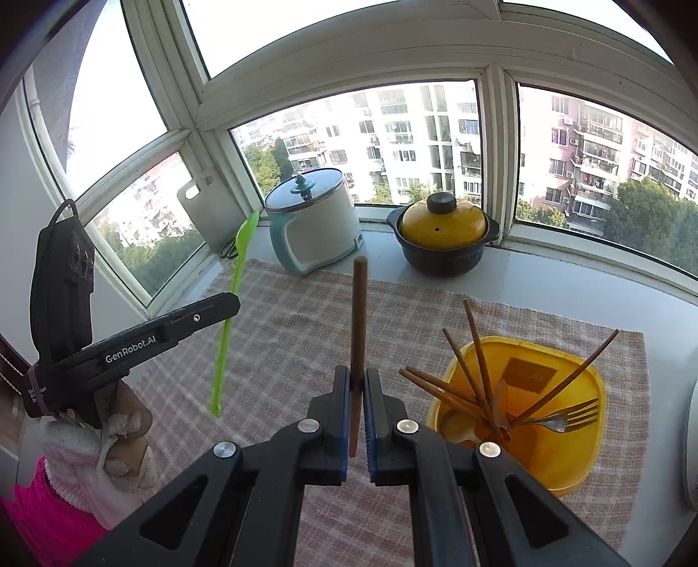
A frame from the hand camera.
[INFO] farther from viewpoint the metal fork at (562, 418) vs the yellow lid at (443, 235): the yellow lid
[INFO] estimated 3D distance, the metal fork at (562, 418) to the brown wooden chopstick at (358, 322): 21.9 cm
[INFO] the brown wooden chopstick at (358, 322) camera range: 10.9 cm
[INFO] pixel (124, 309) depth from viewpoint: 49.3 cm
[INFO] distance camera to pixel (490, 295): 39.5 cm
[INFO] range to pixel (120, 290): 48.3 cm
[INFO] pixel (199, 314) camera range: 16.3 cm
